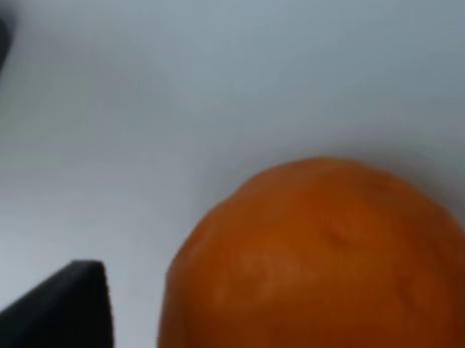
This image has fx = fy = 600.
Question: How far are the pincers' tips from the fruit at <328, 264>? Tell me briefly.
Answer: Measured from the fingertips, the fruit at <328, 264> is 1.0cm away.

